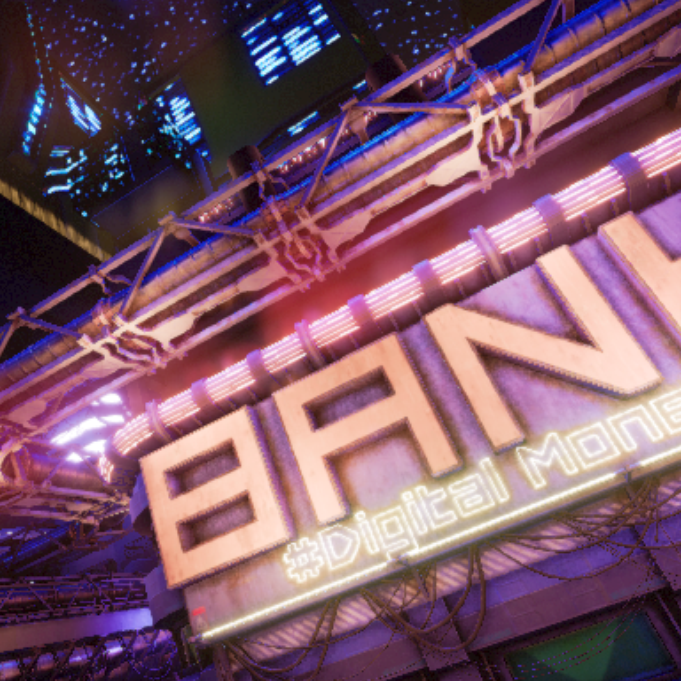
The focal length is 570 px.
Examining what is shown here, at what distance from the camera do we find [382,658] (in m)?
12.9

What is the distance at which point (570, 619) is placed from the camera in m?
12.2

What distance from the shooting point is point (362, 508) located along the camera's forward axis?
12992 mm

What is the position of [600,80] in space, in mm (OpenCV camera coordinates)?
(5253, -5379, 12686)

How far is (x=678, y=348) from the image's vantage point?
480 inches

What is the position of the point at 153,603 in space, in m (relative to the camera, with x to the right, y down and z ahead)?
(-5.42, 7.55, 15.59)

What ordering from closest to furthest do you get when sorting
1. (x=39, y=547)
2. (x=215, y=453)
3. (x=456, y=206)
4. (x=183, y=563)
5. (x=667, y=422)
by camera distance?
(x=667, y=422), (x=183, y=563), (x=215, y=453), (x=456, y=206), (x=39, y=547)

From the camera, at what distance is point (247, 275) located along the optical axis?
13435mm

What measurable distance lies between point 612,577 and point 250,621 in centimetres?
770

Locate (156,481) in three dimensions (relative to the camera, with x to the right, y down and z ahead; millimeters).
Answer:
(-4773, 3633, 14037)

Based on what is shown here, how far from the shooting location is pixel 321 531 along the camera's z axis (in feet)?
42.6

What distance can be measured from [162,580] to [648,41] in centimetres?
1728

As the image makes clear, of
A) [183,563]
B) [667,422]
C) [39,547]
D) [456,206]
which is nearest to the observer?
[667,422]

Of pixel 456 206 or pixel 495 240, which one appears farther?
pixel 456 206

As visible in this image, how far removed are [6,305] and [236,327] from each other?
224 feet

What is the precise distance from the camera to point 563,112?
1291cm

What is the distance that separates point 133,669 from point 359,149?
20555 millimetres

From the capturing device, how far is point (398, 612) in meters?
12.8

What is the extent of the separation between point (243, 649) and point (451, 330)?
8.97 meters

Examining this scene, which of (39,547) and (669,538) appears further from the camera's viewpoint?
(39,547)

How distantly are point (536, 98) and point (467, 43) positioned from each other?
75.4 inches

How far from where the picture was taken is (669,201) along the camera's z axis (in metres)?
13.3
